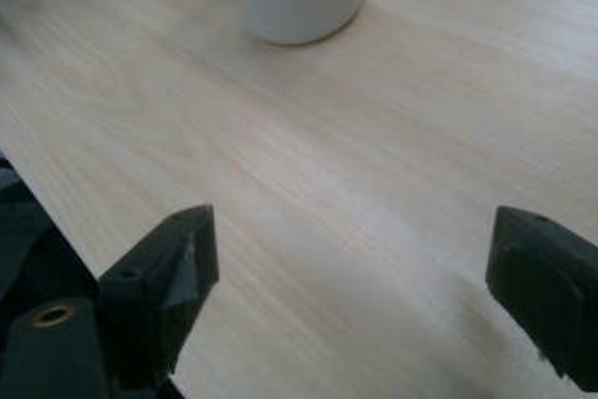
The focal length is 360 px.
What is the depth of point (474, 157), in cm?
14.3
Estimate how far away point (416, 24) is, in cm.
18.6
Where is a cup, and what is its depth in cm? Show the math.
Position in the image: (286, 22)
Edge pixels: (245, 22), (346, 22)
Span in pixels = 346 - 245 = 101 px
Actual span ≈ 5.7 cm
Depth = focal length * actual span / span in pixels = 360 * 5.7 / 101 = 20.3 cm
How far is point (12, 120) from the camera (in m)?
0.206
